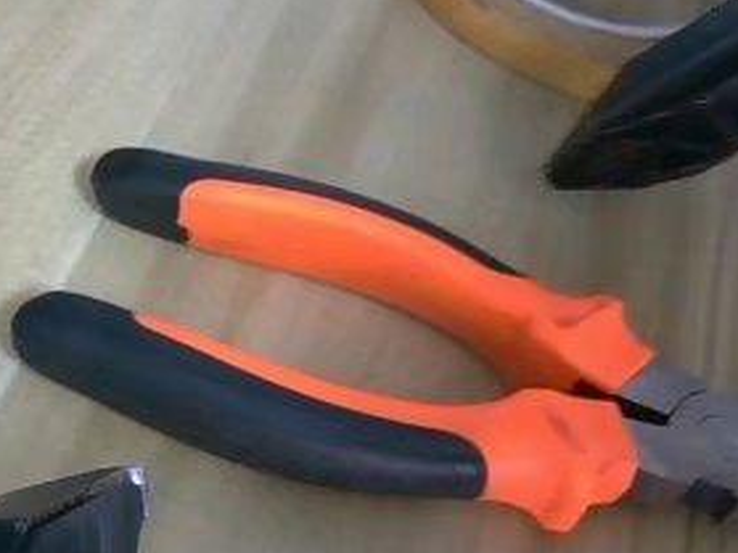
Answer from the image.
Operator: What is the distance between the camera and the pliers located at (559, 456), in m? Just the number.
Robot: 0.166
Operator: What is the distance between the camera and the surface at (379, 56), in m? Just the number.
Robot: 0.246
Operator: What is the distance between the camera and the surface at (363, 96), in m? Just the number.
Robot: 0.238
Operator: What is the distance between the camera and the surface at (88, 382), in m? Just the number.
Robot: 0.169
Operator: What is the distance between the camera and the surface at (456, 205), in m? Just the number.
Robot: 0.223
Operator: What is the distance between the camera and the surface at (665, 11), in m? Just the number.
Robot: 0.269
